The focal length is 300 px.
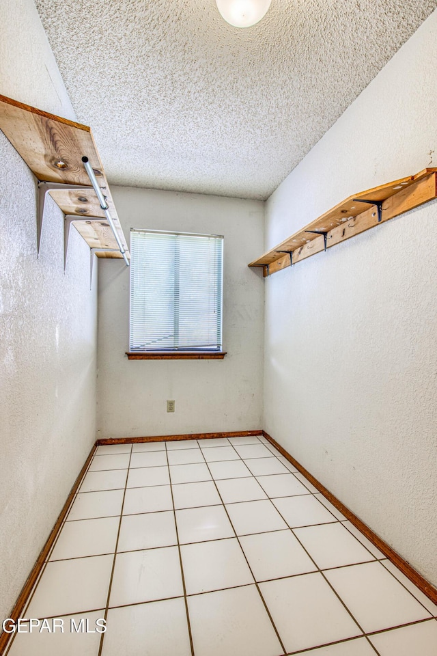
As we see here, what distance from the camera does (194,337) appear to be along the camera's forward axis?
325 centimetres

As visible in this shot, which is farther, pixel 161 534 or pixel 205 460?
pixel 205 460

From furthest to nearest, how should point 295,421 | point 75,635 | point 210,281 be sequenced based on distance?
point 210,281, point 295,421, point 75,635

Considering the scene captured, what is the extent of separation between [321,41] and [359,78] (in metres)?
0.36

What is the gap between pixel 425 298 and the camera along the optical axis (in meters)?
1.38

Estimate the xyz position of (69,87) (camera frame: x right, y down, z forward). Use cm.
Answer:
(-90, -145, 183)

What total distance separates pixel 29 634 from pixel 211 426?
2195 millimetres

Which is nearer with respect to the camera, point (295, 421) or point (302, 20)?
point (302, 20)

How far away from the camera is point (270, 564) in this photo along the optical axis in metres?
1.49

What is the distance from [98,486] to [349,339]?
6.68 feet

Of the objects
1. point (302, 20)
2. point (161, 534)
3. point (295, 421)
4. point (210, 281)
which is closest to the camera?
point (302, 20)

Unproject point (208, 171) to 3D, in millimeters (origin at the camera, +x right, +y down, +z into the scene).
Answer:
(-92, -1448, 2805)

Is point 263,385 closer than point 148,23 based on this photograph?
No

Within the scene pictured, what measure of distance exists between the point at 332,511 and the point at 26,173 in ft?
8.13

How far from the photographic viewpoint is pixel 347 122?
1.96 metres

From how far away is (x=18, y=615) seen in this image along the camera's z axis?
120 centimetres

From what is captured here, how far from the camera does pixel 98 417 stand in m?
3.01

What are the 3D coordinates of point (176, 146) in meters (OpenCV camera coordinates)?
(-0.34, -1.45, 2.42)

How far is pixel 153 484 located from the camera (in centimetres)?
224

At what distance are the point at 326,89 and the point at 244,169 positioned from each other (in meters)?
1.02

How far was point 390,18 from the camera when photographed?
1.38m

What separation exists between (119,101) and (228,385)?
2.59 m

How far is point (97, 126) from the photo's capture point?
218 cm
